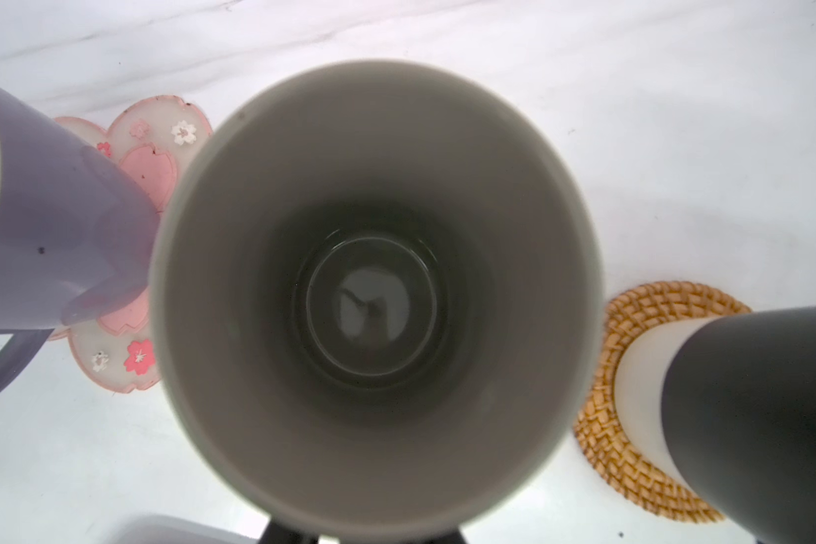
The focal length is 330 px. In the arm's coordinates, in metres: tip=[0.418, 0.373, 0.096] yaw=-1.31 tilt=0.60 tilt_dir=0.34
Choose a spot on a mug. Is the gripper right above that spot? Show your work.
Mug: at (25, 226)
Going straight down, the gripper lands at: (368, 412)
Offset right in the picture ≈ -0.106 m
Offset up in the picture ≈ 0.067 m
Picture right, in the arm's axes = (cos(yaw), sin(yaw)) = (cos(-1.31), sin(-1.31)) = (0.258, -0.966)
Picture up, in the arm's axes = (-sin(yaw), cos(yaw)) = (0.966, 0.258)
Move = offset right · picture right + offset up · picture up = -0.106 · (0.258, -0.966) + 0.067 · (0.966, 0.258) = (0.037, 0.120) m
Target = tip + move = (0.418, 0.373) + (0.037, 0.120) = (0.455, 0.493) m
Length of the move = √(0.037² + 0.120²) = 0.126 m
Lined up (within 0.02 m)? 0.126 ≥ 0.02, so no
